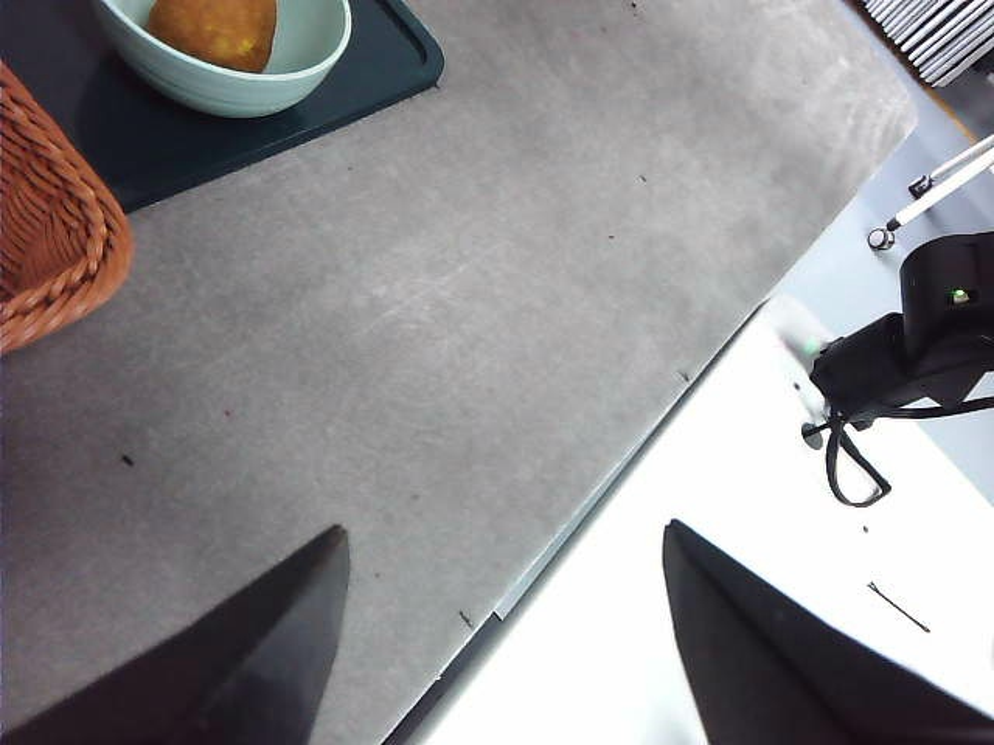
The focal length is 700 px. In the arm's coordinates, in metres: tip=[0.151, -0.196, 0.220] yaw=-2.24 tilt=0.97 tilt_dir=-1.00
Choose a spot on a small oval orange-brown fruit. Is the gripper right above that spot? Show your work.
Small oval orange-brown fruit: at (222, 31)
Going straight down, the gripper lands at: (297, 689)
Offset right in the image ≈ -0.086 m
Offset up in the image ≈ 0.273 m
Image right, in the arm's axes = (cos(yaw), sin(yaw)) = (cos(-2.24), sin(-2.24)) = (-0.620, -0.784)
Image up, in the arm's axes = (-sin(yaw), cos(yaw)) = (0.784, -0.620)
Move = offset right * image right + offset up * image up = -0.086 * (-0.620, -0.784) + 0.273 * (0.784, -0.620) = (0.267, -0.102) m
Goal = tip + move = (0.151, -0.196) + (0.267, -0.102) = (0.418, -0.298) m
Distance to move = sqrt(0.267^2 + (-0.102)^2) = 0.286 m
Lined up (within 0.02 m)? 0.286 >= 0.02, so no
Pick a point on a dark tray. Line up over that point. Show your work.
Dark tray: at (149, 146)
Going straight down, the gripper lands at: (297, 689)
Offset right in the image ≈ -0.108 m
Offset up in the image ≈ 0.235 m
Image right, in the arm's axes = (cos(yaw), sin(yaw)) = (cos(-2.24), sin(-2.24)) = (-0.620, -0.784)
Image up, in the arm's axes = (-sin(yaw), cos(yaw)) = (0.784, -0.620)
Move = offset right * image right + offset up * image up = -0.108 * (-0.620, -0.784) + 0.235 * (0.784, -0.620) = (0.251, -0.061) m
Goal = tip + move = (0.151, -0.196) + (0.251, -0.061) = (0.402, -0.257) m
Distance to move = sqrt(0.251^2 + (-0.061)^2) = 0.258 m
Already lined up (within 0.02 m)? 0.258 >= 0.02, so no
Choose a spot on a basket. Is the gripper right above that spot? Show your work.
Basket: at (67, 244)
Going straight down, the gripper lands at: (297, 689)
Offset right in the image ≈ -0.114 m
Offset up in the image ≈ 0.137 m
Image right, in the arm's axes = (cos(yaw), sin(yaw)) = (cos(-2.24), sin(-2.24)) = (-0.620, -0.784)
Image up, in the arm's axes = (-sin(yaw), cos(yaw)) = (0.784, -0.620)
Move = offset right * image right + offset up * image up = -0.114 * (-0.620, -0.784) + 0.137 * (0.784, -0.620) = (0.178, 0.004) m
Goal = tip + move = (0.151, -0.196) + (0.178, 0.004) = (0.329, -0.192) m
Distance to move = sqrt(0.178^2 + 0.004^2) = 0.178 m
Lined up (within 0.02 m)? 0.178 >= 0.02, so no
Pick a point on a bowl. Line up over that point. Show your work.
Bowl: at (312, 27)
Going straight down, the gripper lands at: (297, 689)
Offset right in the image ≈ -0.049 m (as if seen from straight overhead; perspective puts the point's pixel right of the landing spot)
Offset up in the image ≈ 0.315 m
Image right, in the arm's axes = (cos(yaw), sin(yaw)) = (cos(-2.24), sin(-2.24)) = (-0.620, -0.784)
Image up, in the arm's axes = (-sin(yaw), cos(yaw)) = (0.784, -0.620)
Move = offset right * image right + offset up * image up = -0.049 * (-0.620, -0.784) + 0.315 * (0.784, -0.620) = (0.277, -0.157) m
Goal = tip + move = (0.151, -0.196) + (0.277, -0.157) = (0.428, -0.353) m
Distance to move = sqrt(0.277^2 + (-0.157)^2) = 0.318 m
Already lined up (within 0.02 m)? 0.318 >= 0.02, so no
